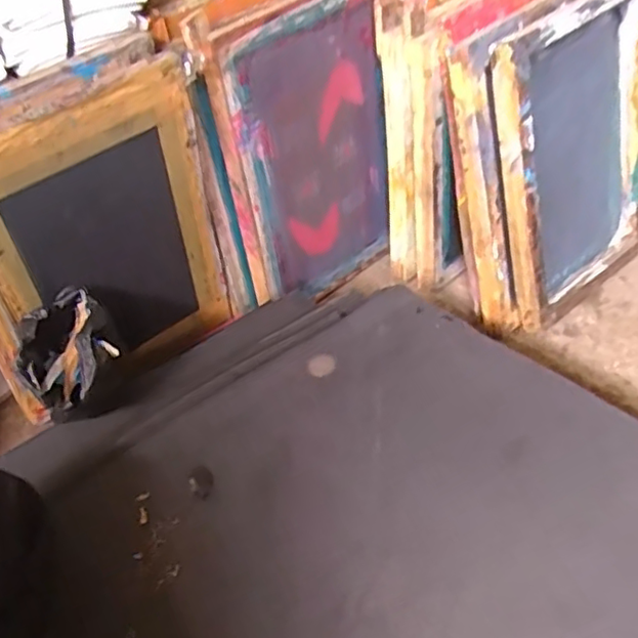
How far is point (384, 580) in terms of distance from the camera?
0.67 m

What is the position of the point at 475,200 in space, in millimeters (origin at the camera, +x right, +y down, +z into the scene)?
(227, -167, 1055)

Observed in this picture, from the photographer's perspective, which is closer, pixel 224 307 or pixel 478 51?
pixel 478 51

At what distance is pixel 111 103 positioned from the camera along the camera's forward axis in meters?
0.80

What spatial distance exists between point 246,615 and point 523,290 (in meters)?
0.72

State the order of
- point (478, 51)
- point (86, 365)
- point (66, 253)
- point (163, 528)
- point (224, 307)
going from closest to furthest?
point (163, 528) → point (86, 365) → point (66, 253) → point (478, 51) → point (224, 307)

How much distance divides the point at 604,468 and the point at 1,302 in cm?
79.2

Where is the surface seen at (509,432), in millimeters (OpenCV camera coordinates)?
(233, 152, 824)

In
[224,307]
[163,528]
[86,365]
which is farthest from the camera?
[224,307]

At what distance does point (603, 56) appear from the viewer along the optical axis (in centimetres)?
112.4

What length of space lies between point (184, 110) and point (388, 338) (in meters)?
0.42

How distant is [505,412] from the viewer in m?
0.84

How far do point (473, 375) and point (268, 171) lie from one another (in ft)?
1.41

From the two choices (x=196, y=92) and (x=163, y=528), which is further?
(x=196, y=92)

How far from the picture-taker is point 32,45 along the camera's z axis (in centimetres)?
77.4

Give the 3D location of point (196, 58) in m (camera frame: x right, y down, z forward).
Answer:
(-0.169, -0.325, 0.863)

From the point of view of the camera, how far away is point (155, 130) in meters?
0.85

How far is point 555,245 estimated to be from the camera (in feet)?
3.79

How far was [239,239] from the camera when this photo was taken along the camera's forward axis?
105.8 cm

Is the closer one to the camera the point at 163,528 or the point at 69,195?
the point at 163,528

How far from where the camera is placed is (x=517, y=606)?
66.5 cm

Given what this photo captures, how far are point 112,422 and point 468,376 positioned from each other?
19.17 inches

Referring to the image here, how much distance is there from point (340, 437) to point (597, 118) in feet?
2.34
